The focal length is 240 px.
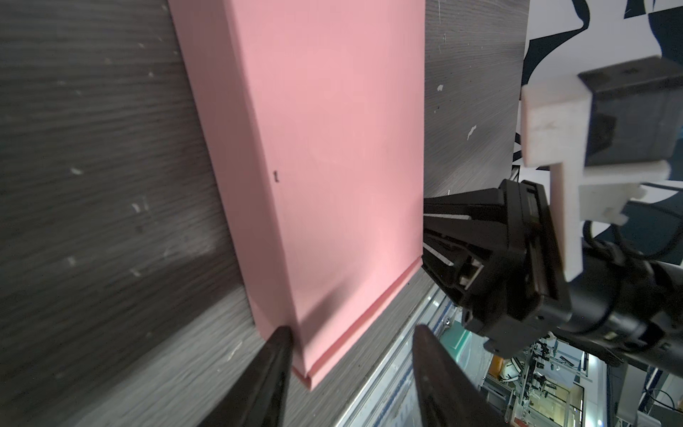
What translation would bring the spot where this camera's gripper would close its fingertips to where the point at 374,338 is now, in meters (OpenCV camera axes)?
(0.022, 0.063, 0.121)

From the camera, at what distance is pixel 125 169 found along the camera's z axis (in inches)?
3.10

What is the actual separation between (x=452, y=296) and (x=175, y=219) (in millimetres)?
174

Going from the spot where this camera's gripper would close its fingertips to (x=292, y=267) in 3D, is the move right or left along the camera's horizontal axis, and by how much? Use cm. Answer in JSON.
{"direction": "left", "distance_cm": 1.9}

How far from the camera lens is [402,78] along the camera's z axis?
0.378ft

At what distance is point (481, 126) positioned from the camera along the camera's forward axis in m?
0.338

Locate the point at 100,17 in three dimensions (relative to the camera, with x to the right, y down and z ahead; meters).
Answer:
(-0.073, -0.051, 0.070)

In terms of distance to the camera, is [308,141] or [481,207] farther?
[481,207]

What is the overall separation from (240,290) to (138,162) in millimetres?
65

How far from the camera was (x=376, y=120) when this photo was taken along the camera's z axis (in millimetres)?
106

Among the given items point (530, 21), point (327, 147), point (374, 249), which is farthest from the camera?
point (530, 21)

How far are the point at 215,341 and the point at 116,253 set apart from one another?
55 mm

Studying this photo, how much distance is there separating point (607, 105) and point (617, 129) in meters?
0.010

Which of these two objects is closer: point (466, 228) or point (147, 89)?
point (147, 89)

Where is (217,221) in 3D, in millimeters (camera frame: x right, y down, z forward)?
(-57, 7, 102)

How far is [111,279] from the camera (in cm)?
8.1

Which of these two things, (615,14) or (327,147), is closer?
(327,147)

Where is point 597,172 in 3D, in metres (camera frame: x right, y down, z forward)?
(0.104, -0.012, 0.100)

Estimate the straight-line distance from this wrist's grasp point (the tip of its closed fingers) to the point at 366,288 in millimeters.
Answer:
28

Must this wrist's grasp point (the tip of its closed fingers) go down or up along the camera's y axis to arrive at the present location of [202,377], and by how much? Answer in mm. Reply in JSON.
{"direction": "down", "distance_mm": 23}

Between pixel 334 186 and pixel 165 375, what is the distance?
3.93 inches

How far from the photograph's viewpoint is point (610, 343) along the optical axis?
142mm

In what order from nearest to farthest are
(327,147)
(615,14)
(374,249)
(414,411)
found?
(327,147)
(374,249)
(414,411)
(615,14)

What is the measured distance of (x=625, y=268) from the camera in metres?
0.136

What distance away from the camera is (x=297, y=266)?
0.085 m

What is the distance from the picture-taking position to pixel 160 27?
79 mm
